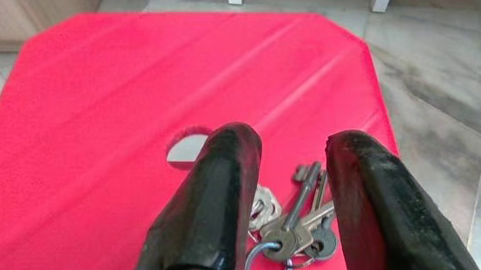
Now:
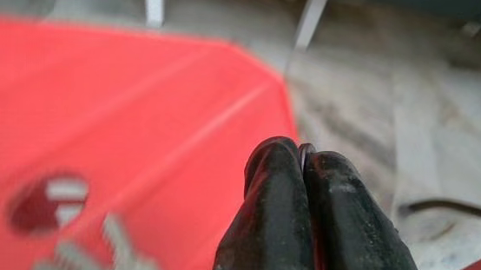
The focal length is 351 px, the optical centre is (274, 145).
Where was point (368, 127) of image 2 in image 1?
[454, 89]
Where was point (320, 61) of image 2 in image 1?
[400, 23]
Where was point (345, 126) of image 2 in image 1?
[428, 89]
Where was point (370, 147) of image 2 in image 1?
[456, 109]
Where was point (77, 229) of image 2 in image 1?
hidden
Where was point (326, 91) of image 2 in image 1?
[406, 55]
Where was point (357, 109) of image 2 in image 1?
[441, 71]
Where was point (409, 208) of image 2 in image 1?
out of view
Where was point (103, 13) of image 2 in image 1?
out of view
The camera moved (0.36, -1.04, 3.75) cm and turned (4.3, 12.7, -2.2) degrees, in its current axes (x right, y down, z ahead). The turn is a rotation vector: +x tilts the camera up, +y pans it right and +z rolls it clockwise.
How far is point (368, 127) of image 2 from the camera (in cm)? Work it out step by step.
Match in image 1: (454, 89)
Lens distortion: small
Corrected for the turn = (454, 89) rotated by (-4.3, -12.7, 2.2) degrees = (365, 124)
Shift in x = 365 - 368 = -3 px, too small to triangulate
Depth by eye: about 88.9 cm
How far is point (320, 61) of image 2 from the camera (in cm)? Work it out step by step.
Match in image 1: (400, 23)
Lens distortion: small
Corrected for the turn = (400, 23) rotated by (-4.3, -12.7, 2.2) degrees = (319, 60)
Shift in x = 319 - 320 = -1 px, too small to triangulate
Depth by eye: about 99.6 cm
